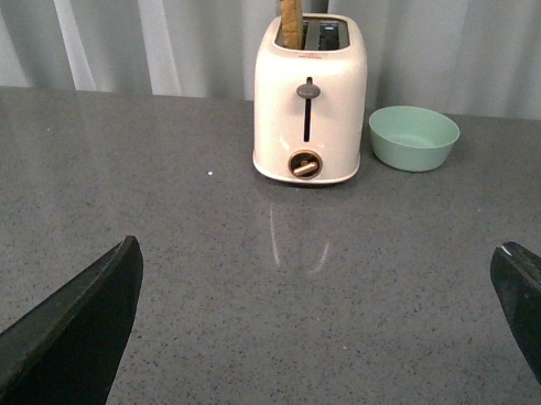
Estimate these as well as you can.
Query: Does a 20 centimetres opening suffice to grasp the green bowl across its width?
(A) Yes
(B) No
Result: A
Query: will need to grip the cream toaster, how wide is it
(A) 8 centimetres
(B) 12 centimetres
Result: B
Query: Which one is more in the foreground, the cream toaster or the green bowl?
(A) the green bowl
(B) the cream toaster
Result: B
